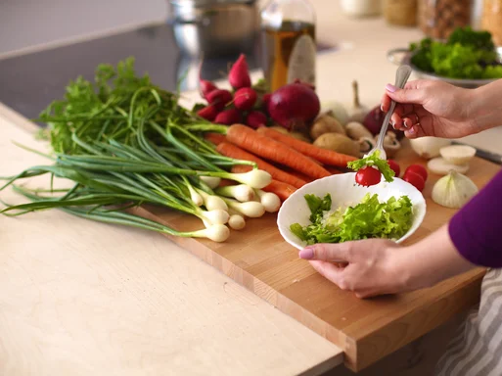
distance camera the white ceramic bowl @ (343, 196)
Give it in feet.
approximately 4.6 feet
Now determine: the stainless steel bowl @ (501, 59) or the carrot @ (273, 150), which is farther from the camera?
the stainless steel bowl
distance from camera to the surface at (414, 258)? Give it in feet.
approximately 3.9 feet
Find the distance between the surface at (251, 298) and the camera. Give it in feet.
approximately 4.3 feet
